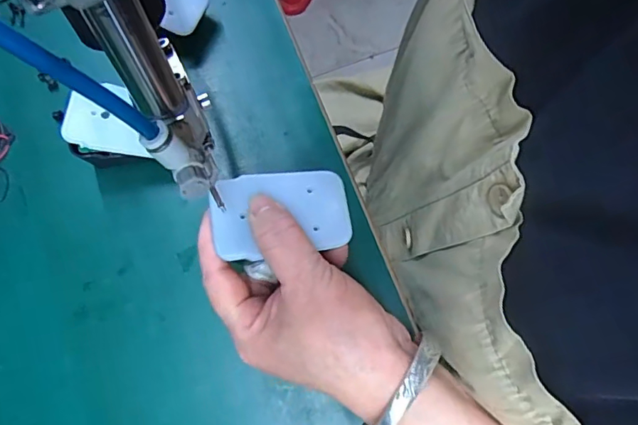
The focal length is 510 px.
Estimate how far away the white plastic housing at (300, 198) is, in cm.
26.1
